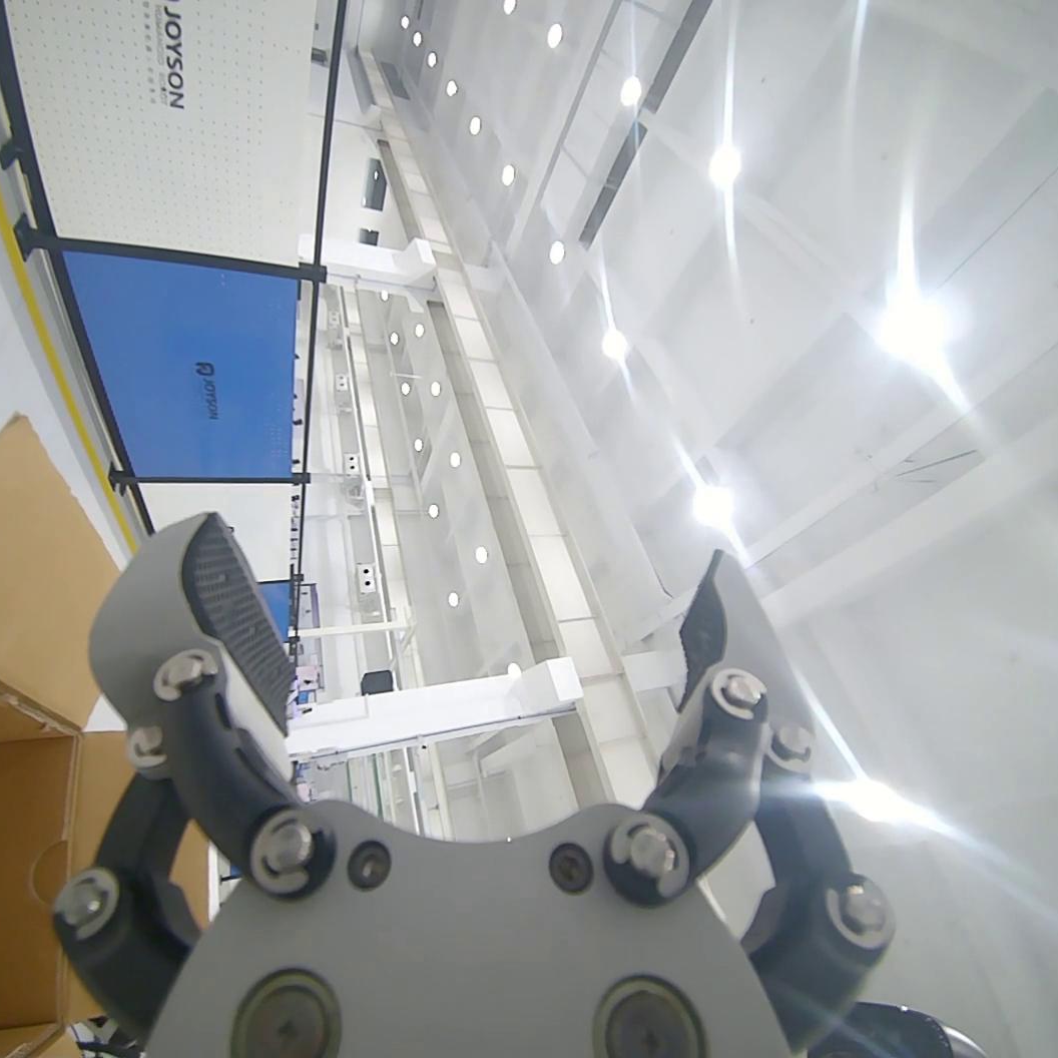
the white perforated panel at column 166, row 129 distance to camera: 5.2 feet
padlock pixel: padlock not visible
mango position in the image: not in view
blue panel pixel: column 187, row 389
